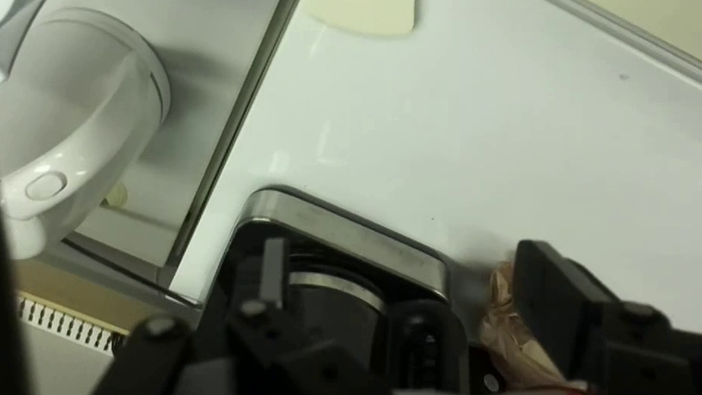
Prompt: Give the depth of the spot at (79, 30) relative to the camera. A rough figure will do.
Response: roughly 56 cm

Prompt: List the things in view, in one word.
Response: Kettle

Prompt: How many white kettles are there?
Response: Just one

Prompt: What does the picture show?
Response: A white kettle and a black and silver appliance sit by a glossy white surface, with dark gripper parts along the bottom edge.

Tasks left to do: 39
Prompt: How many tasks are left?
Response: There are 39 tasks left.

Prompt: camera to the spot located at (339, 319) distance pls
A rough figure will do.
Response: roughly 44 cm

